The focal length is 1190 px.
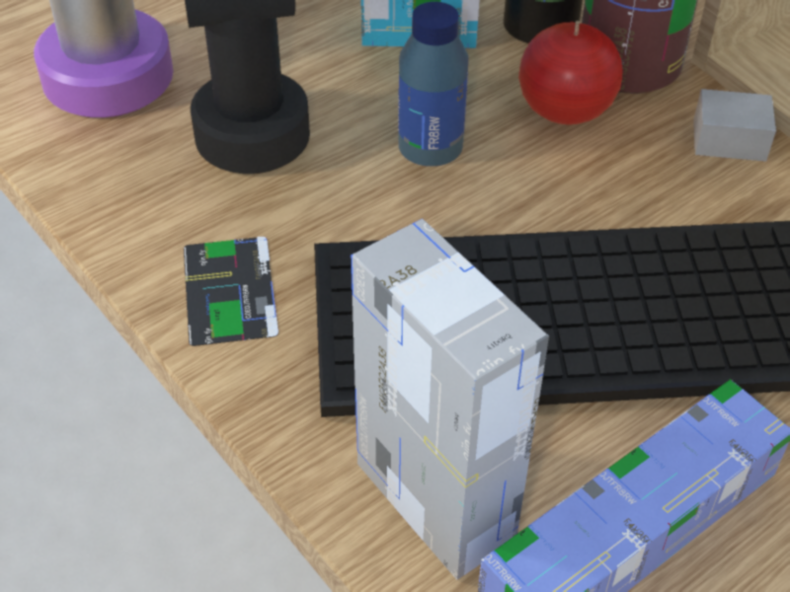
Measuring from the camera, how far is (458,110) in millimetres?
798

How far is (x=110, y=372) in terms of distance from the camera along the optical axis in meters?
1.82

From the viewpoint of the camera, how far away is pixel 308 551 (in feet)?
2.10

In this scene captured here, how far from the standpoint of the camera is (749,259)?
74.3cm

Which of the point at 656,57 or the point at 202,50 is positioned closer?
the point at 656,57

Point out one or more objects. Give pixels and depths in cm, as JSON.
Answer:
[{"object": "bottle", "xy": [433, 87], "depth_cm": 77.4}, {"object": "keyboard", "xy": [611, 309], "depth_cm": 71.5}]

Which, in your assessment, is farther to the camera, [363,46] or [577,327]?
[363,46]

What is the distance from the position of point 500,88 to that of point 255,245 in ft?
0.78

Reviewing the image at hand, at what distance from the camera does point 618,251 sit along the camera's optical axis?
0.75 metres

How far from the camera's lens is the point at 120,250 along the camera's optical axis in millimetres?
769

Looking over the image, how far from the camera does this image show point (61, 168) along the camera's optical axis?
2.696ft

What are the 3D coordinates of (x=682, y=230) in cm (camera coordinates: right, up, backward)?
(18.5, 4.2, -76.5)

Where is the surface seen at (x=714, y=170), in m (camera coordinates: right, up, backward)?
(0.222, 0.087, -0.824)

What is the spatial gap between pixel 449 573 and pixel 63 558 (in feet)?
3.66

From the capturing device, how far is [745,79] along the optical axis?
34.24 inches

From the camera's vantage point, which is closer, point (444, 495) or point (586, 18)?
point (444, 495)

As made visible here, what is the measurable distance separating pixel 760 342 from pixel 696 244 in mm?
85

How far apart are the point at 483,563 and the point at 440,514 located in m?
0.03
